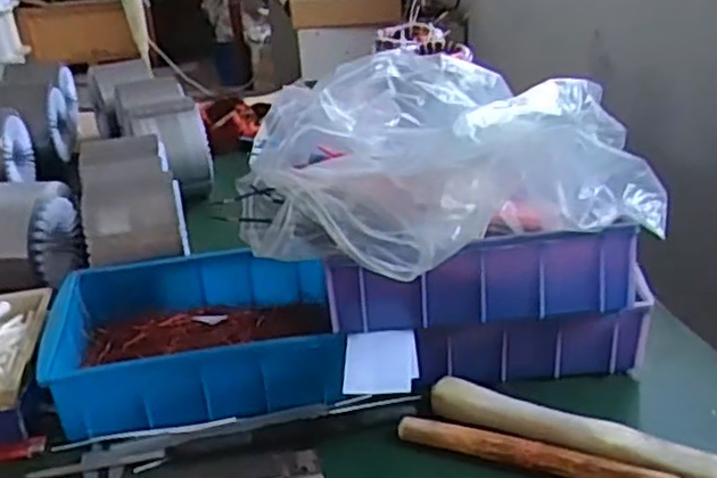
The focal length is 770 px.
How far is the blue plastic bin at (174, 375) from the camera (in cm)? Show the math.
Edges: (36, 379), (343, 336)
Real span ≈ 32.2 cm
Apparent span = sqrt((343 - 36)^2 + (379 - 336)^2) = 310 px
Distance = focal length * real span / apparent span = 770 * 32.2 / 310 = 80.0 cm
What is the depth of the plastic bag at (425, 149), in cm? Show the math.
Edges: (240, 238), (655, 173)
Real span ≈ 34.3 cm
Apparent span = sqrt((655 - 240)^2 + (238 - 173)^2) = 420 px
Distance = focal length * real span / apparent span = 770 * 34.3 / 420 = 62.9 cm
